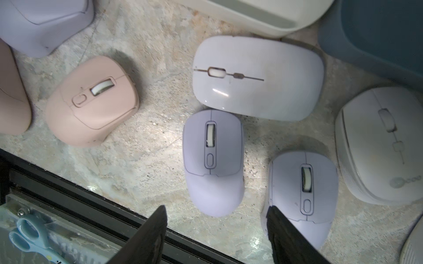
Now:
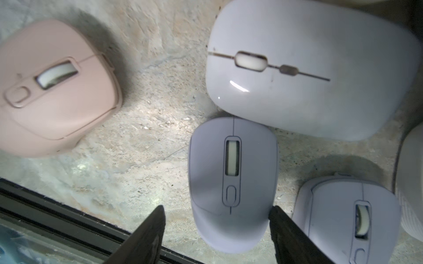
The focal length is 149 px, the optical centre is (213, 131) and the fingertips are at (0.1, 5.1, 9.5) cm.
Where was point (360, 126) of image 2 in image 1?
[293, 109]
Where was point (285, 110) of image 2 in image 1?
[241, 101]
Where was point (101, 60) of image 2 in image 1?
[128, 78]
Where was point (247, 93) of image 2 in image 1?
[217, 92]
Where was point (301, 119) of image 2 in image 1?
[253, 107]
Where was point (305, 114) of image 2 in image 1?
[253, 102]
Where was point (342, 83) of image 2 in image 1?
[272, 81]
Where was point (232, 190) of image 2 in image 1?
[210, 157]
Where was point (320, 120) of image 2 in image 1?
[265, 106]
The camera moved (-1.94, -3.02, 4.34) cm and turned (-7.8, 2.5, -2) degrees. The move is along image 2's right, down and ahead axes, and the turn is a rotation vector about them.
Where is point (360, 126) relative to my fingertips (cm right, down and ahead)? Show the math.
Same point in image 1: (293, 109)
Lens distortion: small
Corrected for the turn = (293, 109) rotated by (7.8, -2.5, 2) degrees = (288, 91)
Parallax in x = 288 - 360 = -72 px
Pixels from centre = 288 - 213 = 75 px
Depth = (focal length × move right - pixels from centre × move ahead) / parallax = (149 × (-1.94) - 75 × 4.34) / (-72) = (-289.06 - 325.5) / (-72) = -614.56 / (-72) = 8.5 cm
Right of the camera = (x - centre x) × depth / focal length = (360 - 213) × 8.5 / 149 = 8.4 cm
Down from the camera = (y - centre y) × depth / focal length = (126 - 131) × 8.5 / 149 = -0.3 cm
From the fingertips = (right, down, depth) - fingertips = (8.4, -0.3, 8.5) - (0.1, 5.1, 9.5) = (8.3, -5.4, -1.0) cm
Would the fingertips close on that exact spot? no
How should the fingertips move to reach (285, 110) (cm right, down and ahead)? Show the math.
Same point in image 1: (241, 101)
Lens distortion: small
Corrected for the turn = (241, 101) rotated by (7.8, -2.5, 2) degrees = (237, 80)
Parallax in x = 237 - 285 = -48 px
Pixels from centre = 237 - 213 = 24 px
Depth = (focal length × move right - pixels from centre × move ahead) / parallax = (149 × (-1.94) - 24 × 4.34) / (-48) = (-289.06 - 104.16) / (-48) = -393.22 / (-48) = 8.2 cm
Right of the camera = (x - centre x) × depth / focal length = (285 - 213) × 8.2 / 149 = 4.0 cm
Down from the camera = (y - centre y) × depth / focal length = (110 - 131) × 8.2 / 149 = -1.2 cm
From the fingertips = (right, down, depth) - fingertips = (4.0, -1.2, 8.2) - (0.1, 5.1, 9.5) = (3.9, -6.3, -1.3) cm
Would the fingertips close on that exact spot? no
